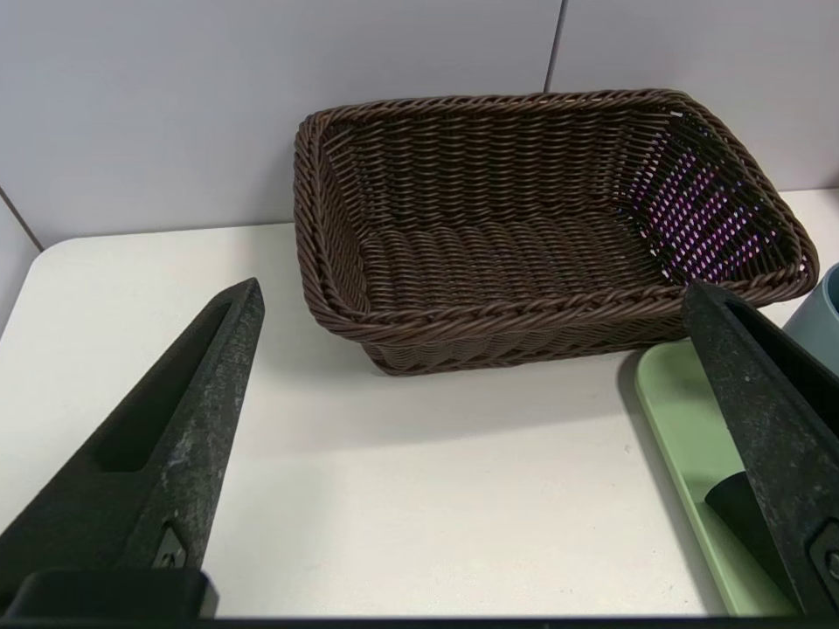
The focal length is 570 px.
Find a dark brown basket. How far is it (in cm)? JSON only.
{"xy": [540, 324], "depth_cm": 28.8}
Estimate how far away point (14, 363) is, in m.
0.379
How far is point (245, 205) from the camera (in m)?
0.452
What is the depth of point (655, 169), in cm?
44.0
